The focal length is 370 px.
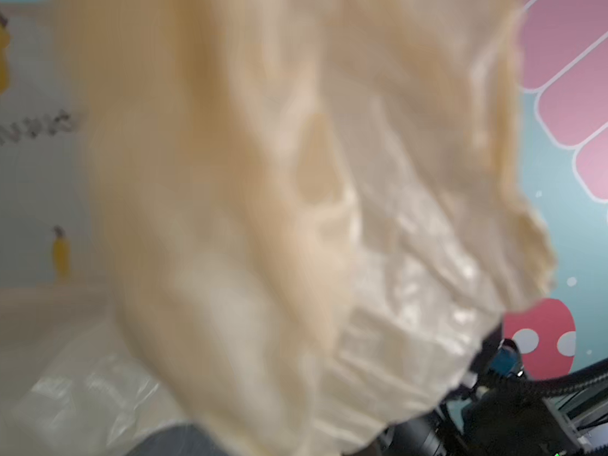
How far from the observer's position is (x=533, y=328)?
2.032 ft

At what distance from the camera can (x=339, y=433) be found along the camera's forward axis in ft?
0.28

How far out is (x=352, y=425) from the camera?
8.2 centimetres

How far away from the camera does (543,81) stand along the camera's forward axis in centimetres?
51.4

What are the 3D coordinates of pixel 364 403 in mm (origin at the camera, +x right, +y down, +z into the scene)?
(20, 52, 116)

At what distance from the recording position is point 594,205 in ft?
1.80

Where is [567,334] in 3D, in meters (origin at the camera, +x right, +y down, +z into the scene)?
(0.473, 0.179, 0.613)

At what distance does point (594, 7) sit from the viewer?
18.86 inches

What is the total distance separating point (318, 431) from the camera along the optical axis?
4.42 inches

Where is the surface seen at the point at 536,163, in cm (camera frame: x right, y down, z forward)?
(37.2, -9.7, 54.5)

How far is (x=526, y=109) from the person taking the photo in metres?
0.53

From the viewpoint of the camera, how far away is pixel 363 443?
3.09 inches
